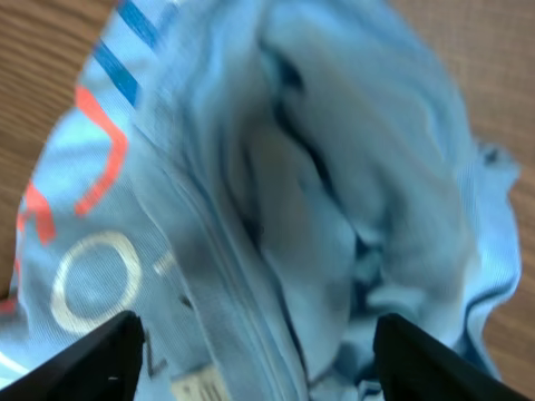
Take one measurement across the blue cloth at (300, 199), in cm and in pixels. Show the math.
Real size ≈ 19.4 cm
Edges: (23, 199), (507, 199)
Size in the image = 507 - 23 = 484 px
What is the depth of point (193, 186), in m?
0.114
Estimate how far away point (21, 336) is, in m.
0.140
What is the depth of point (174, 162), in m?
0.114
